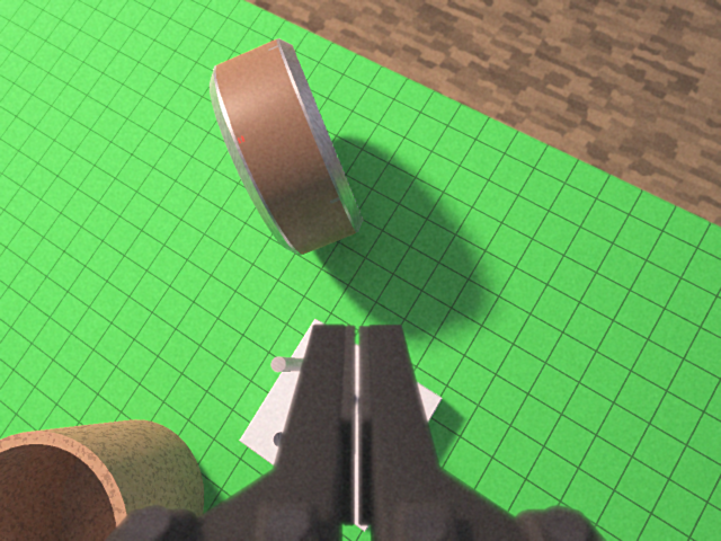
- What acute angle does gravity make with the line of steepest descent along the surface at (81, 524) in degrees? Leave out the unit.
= 90
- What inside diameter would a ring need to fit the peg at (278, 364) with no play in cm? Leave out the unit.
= 0.5
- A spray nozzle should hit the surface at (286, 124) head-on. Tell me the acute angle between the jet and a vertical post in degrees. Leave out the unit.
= 17
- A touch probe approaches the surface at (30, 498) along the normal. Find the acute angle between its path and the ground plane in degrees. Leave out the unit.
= 2
